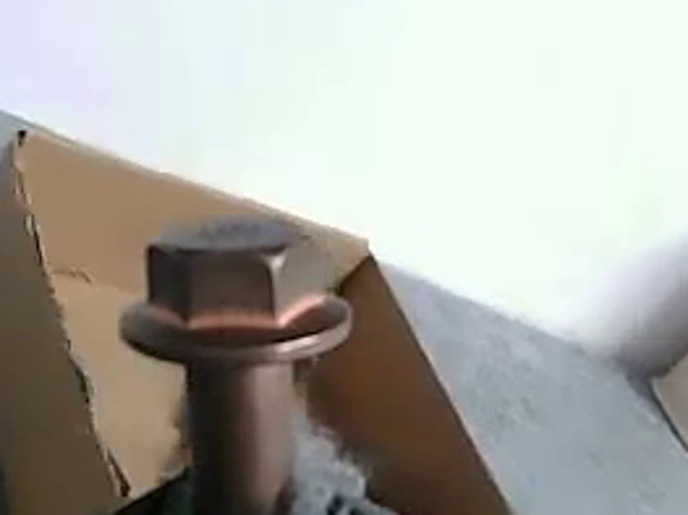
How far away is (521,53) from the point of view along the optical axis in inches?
21.82

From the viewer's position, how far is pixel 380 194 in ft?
1.894

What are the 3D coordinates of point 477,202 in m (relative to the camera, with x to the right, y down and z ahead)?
(0.067, -0.027, 0.601)

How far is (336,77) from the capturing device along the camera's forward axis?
52.8 centimetres

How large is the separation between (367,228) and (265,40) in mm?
123

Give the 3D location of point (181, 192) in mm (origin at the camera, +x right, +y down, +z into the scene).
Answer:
(-56, -23, 408)

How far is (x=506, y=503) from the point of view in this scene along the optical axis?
15.17 inches

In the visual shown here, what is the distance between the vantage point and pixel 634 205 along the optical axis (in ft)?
2.093

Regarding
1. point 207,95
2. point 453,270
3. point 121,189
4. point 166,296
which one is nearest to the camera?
point 166,296

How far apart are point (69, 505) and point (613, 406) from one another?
1.384 ft

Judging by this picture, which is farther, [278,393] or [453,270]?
[453,270]

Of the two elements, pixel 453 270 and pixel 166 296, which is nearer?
pixel 166 296

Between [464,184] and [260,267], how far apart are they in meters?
0.489

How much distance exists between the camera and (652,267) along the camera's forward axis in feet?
2.209

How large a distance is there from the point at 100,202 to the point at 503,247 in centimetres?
28.3

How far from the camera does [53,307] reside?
1.037 feet

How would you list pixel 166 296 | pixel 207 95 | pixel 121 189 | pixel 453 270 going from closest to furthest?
1. pixel 166 296
2. pixel 121 189
3. pixel 207 95
4. pixel 453 270

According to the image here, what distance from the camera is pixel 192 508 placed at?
12.0 cm

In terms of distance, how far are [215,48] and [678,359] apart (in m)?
0.376

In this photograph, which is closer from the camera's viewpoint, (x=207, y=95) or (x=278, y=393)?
(x=278, y=393)

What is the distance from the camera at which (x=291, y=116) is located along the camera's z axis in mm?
533

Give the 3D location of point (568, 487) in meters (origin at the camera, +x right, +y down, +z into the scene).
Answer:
(0.102, 0.105, 0.536)

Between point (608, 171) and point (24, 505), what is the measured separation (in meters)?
0.395
